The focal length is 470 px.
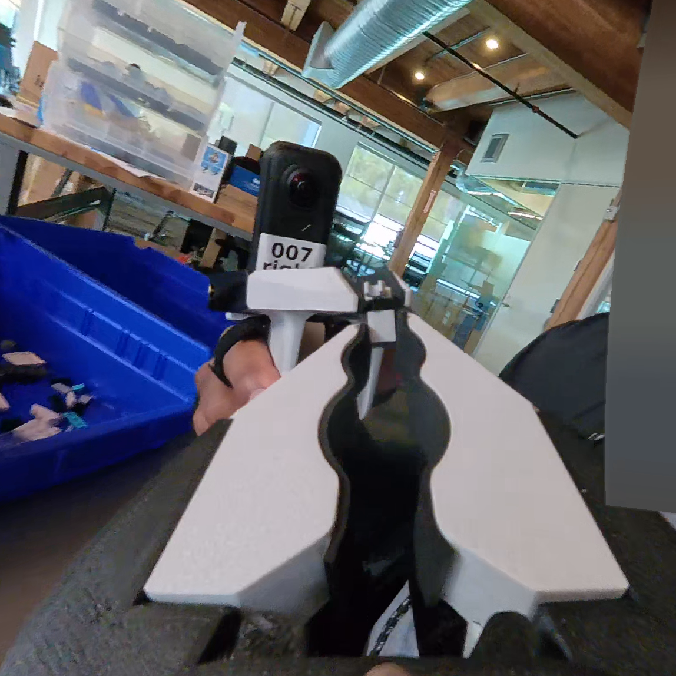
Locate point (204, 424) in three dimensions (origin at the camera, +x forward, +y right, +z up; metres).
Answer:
(0.223, -0.059, -0.042)

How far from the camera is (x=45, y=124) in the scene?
147.1 centimetres

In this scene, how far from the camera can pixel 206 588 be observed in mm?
64

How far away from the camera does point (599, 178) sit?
15.364 feet

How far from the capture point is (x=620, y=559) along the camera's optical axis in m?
0.061

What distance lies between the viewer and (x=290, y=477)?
0.081 m

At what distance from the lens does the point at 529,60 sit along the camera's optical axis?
5.042 m

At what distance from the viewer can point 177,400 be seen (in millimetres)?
458

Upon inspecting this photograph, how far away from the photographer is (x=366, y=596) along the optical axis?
0.334m

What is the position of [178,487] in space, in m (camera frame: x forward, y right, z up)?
(0.081, -0.026, -0.026)

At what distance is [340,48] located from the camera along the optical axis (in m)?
4.964
